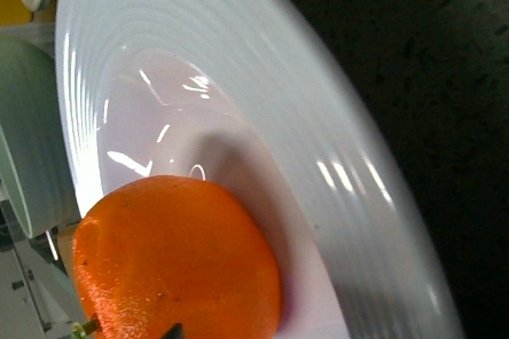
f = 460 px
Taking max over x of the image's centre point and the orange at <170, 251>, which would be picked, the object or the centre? the centre
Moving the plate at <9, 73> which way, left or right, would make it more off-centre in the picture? left
